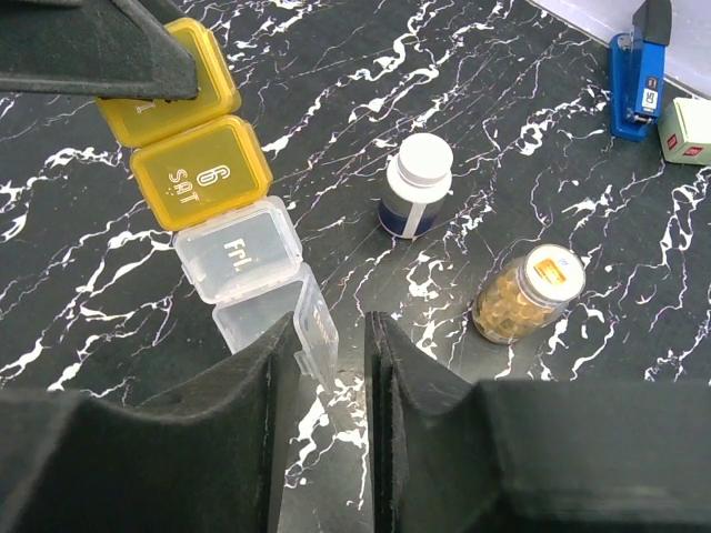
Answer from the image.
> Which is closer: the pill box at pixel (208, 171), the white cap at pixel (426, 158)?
pill box
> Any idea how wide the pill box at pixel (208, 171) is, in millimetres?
28
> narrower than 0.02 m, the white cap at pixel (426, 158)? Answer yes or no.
no
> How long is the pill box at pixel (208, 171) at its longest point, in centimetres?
4.2
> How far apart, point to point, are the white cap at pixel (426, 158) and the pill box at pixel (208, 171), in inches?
7.9
